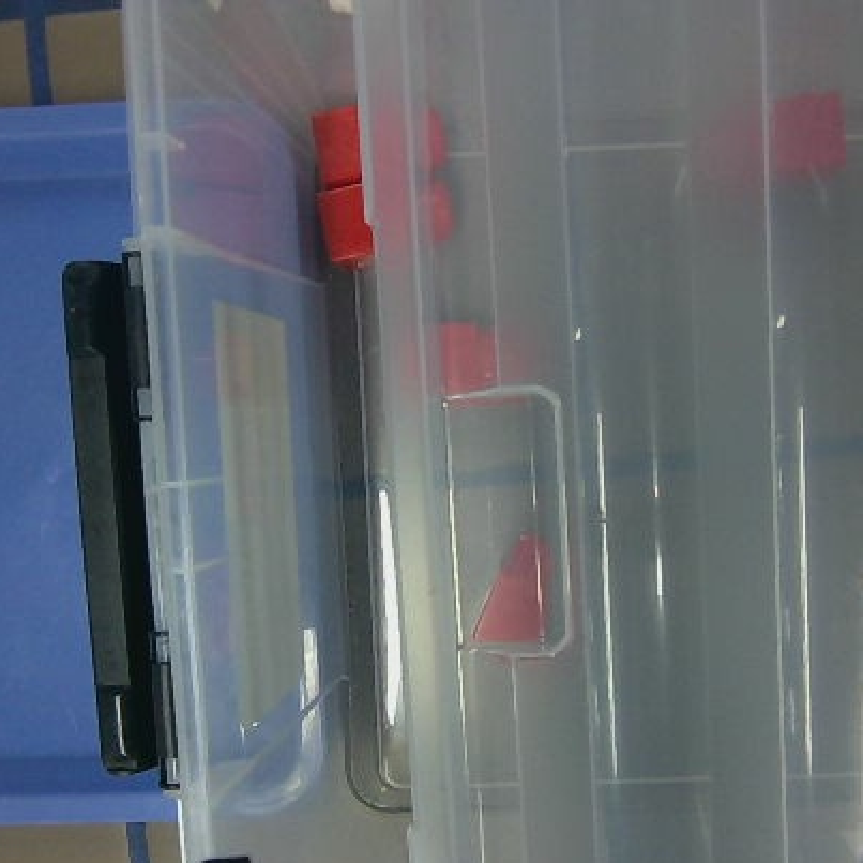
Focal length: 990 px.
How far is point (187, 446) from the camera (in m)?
0.32
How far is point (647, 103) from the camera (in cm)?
44.2
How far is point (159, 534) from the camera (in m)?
0.31
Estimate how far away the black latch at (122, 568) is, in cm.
33.3
